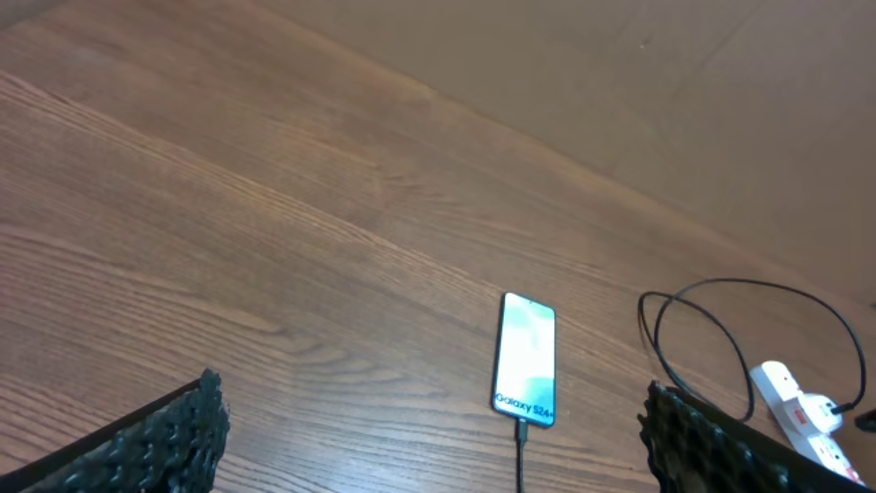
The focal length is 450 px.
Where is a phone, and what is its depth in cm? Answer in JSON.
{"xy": [524, 384], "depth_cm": 50.2}
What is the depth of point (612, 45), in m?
0.701
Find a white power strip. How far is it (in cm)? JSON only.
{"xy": [801, 418], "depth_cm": 60.8}
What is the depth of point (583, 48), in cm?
71.2
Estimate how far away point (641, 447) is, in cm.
52.1
